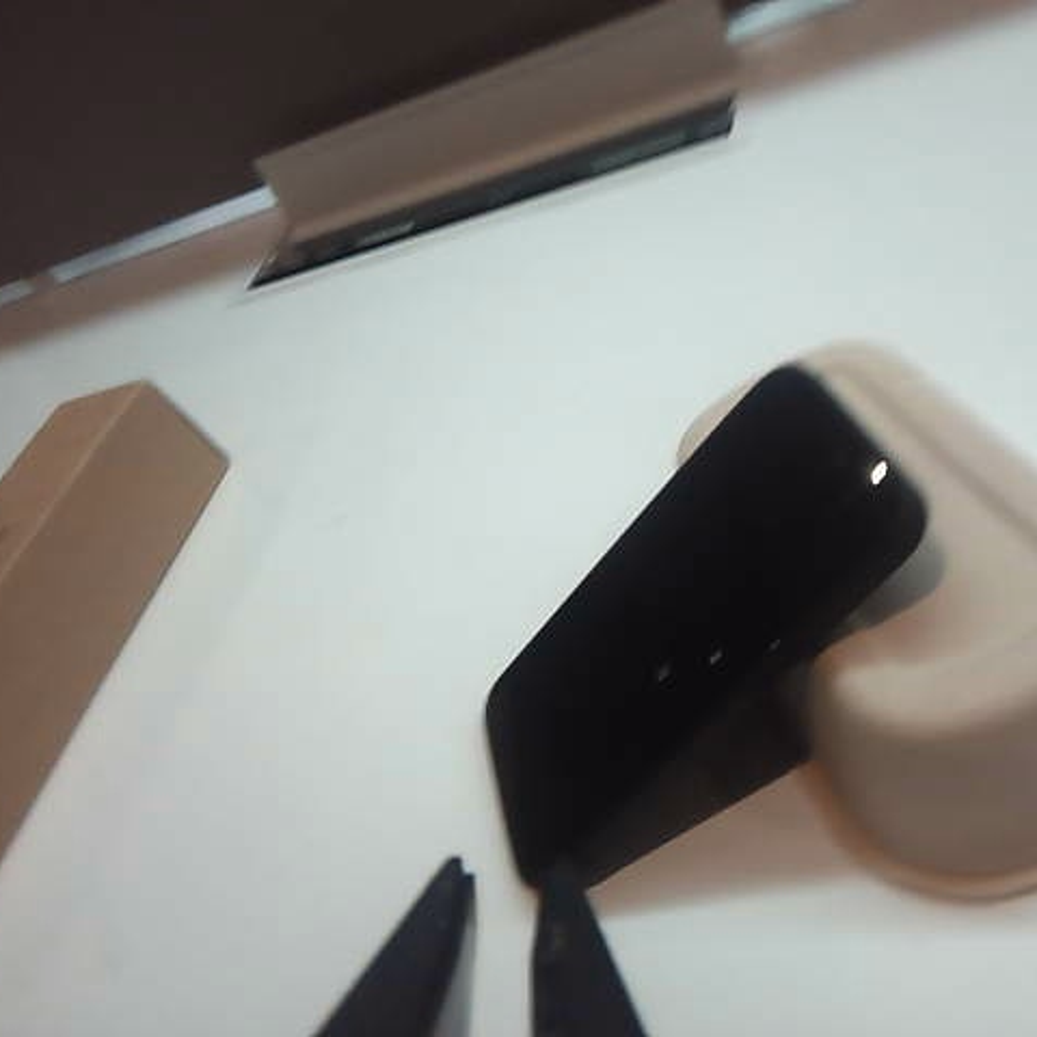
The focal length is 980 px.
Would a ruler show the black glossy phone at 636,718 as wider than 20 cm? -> nope
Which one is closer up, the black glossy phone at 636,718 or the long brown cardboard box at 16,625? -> black glossy phone
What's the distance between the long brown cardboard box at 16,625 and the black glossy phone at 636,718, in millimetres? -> 305
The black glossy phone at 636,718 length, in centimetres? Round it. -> 16
